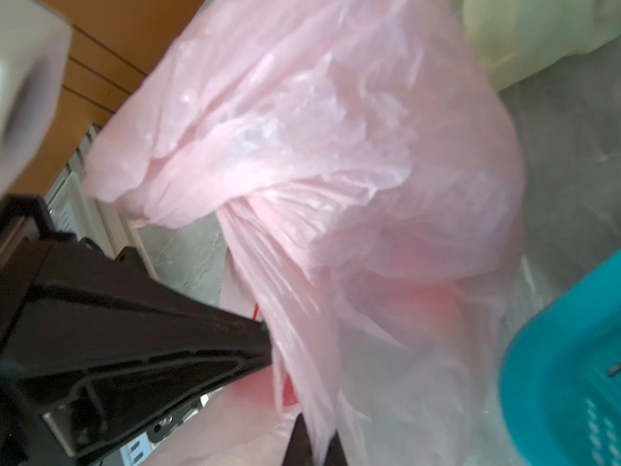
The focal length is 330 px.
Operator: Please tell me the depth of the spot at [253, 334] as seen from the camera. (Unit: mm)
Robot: 120 mm
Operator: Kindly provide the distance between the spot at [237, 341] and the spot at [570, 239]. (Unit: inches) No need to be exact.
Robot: 8 in
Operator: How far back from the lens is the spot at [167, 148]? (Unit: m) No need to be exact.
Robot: 0.09 m
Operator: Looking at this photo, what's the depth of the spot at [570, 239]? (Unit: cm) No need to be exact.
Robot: 20 cm
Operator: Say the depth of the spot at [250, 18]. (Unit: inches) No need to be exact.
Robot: 3 in
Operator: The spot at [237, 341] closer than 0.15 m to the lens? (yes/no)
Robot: Yes
